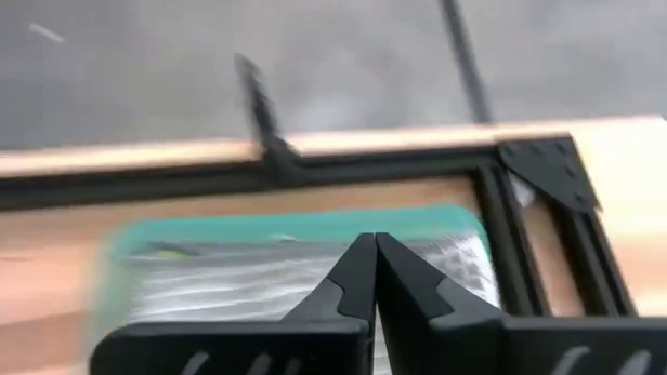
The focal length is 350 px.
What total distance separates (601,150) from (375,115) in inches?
40.85

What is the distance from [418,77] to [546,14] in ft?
2.509

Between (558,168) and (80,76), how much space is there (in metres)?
1.438

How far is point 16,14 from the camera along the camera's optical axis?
127.2 centimetres

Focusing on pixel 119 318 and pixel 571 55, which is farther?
pixel 571 55

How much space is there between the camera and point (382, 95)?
1327 mm

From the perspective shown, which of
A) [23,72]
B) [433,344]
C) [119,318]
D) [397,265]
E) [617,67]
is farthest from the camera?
[617,67]

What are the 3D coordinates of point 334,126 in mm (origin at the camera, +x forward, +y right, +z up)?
(1256, 3, 216)

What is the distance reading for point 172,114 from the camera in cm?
118.0

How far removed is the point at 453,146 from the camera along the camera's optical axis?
0.833ft

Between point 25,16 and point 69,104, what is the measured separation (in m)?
0.422

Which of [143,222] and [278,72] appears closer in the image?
[143,222]

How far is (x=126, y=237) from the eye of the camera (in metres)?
0.230

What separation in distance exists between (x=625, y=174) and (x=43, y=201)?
0.426 metres

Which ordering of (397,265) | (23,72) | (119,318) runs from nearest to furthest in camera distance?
1. (397,265)
2. (119,318)
3. (23,72)

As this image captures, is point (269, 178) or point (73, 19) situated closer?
point (269, 178)

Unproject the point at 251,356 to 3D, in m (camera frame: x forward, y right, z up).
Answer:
(0.036, -0.008, -0.017)

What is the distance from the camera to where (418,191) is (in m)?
0.255

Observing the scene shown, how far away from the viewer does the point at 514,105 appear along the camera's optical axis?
1.359 meters

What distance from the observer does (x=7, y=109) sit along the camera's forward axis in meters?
1.140

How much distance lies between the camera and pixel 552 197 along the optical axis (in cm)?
24.1

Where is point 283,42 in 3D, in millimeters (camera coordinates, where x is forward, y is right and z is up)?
(1388, -197, 570)

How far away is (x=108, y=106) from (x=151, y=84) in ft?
0.491
